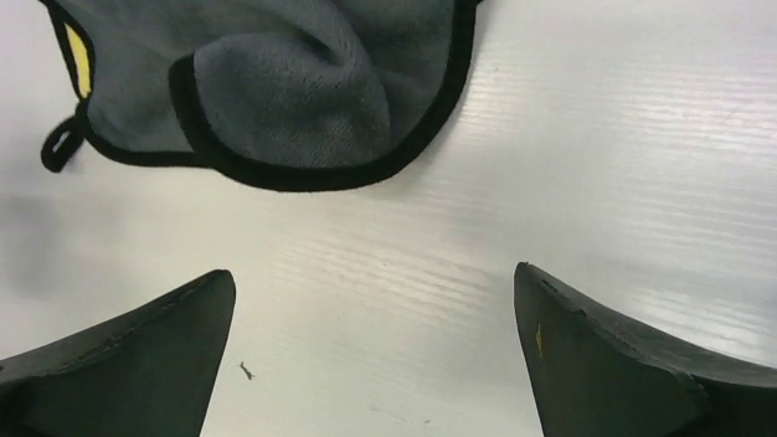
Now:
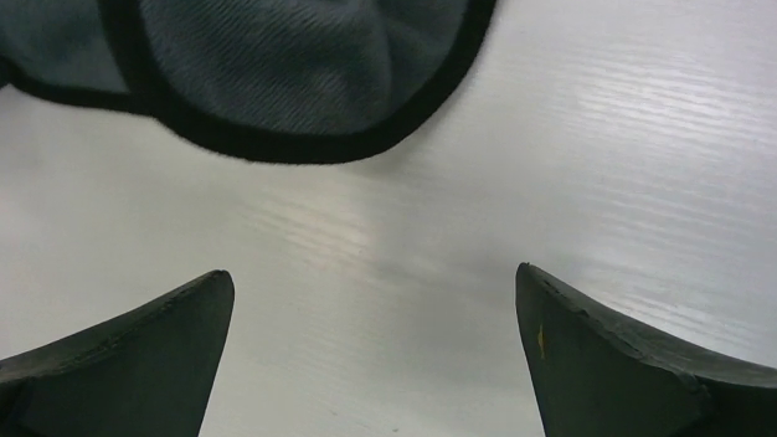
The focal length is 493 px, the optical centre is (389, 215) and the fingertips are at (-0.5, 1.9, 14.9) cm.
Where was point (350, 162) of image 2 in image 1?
[361, 187]
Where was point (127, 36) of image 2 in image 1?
[187, 109]
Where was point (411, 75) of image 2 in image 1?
[408, 114]
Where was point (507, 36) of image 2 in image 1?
[488, 74]
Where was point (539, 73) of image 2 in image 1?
[518, 102]
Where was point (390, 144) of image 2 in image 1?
[394, 171]
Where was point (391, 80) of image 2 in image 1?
[389, 120]
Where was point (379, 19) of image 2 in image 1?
[371, 74]
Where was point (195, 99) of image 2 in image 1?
[238, 149]
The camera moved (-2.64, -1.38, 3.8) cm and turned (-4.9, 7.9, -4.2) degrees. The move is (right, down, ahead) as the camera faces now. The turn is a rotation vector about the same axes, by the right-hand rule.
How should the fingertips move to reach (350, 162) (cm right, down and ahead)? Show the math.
In image 1: (361, 187)
Lens distortion: small
With the camera's turn undone = (361, 187) rotated by (4.9, -7.9, 4.2) degrees = (295, 139)
Parallax in x = 295 - 350 = -55 px
Pixels from centre = 295 - 389 = -94 px
Depth = (focal length * move right - pixels from centre * move ahead) / parallax = (493 * (-2.64) - (-94) * 3.8) / (-55) = (-1301.52 - (-357.2)) / (-55) = -944.32 / (-55) = 17.2 cm
Right of the camera = (x - centre x) * depth / focal length = (350 - 389) * 17.2 / 493 = -1.4 cm
Down from the camera = (y - centre y) * depth / focal length = (162 - 215) * 17.2 / 493 = -1.8 cm
Offset = (right, down, depth) - fingertips = (-1.4, -1.8, 17.2) - (-0.5, 1.9, 14.9) = (-0.9, -3.7, 2.3) cm
Between the fingers? no
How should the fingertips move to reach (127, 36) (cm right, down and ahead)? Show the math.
In image 1: (187, 109)
Lens distortion: small, but the shift is too small to rely on once the turn is undone
Depth by eye: about 13.4 cm
Right of the camera = (x - centre x) * depth / focal length = (127 - 389) * 13.4 / 493 = -7.1 cm
Down from the camera = (y - centre y) * depth / focal length = (36 - 215) * 13.4 / 493 = -4.9 cm
Offset = (right, down, depth) - fingertips = (-7.1, -4.9, 13.4) - (-0.5, 1.9, 14.9) = (-6.6, -6.8, -1.5) cm
Between the fingers? no
